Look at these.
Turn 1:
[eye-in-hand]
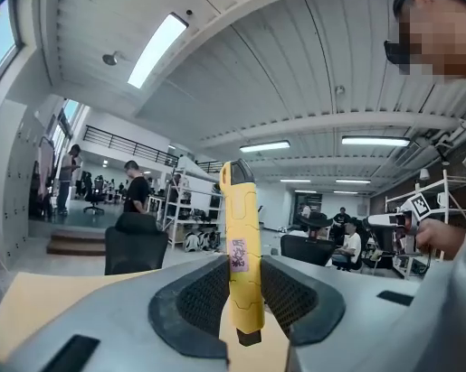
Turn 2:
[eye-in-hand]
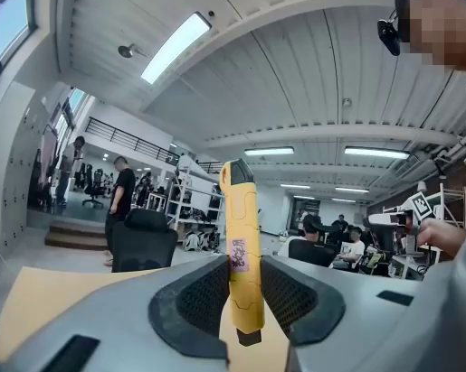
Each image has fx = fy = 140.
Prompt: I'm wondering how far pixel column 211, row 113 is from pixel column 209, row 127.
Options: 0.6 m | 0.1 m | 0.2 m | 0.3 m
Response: 0.6 m

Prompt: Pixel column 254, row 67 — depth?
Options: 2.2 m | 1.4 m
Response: 1.4 m

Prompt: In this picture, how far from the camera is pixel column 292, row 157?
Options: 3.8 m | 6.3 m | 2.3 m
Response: 3.8 m

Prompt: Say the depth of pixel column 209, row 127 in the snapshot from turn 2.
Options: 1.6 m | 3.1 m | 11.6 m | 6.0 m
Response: 3.1 m

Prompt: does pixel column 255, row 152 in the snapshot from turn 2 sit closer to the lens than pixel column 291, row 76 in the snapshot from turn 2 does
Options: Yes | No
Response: No

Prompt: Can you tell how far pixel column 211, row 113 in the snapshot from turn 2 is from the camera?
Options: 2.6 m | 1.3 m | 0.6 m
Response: 2.6 m

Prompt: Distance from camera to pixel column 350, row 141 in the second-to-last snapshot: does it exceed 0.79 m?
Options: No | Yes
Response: Yes

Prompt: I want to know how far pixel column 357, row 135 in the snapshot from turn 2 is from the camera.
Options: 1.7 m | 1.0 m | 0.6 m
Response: 1.7 m

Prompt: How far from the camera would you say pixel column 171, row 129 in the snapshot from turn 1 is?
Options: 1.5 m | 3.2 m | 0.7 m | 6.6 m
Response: 3.2 m

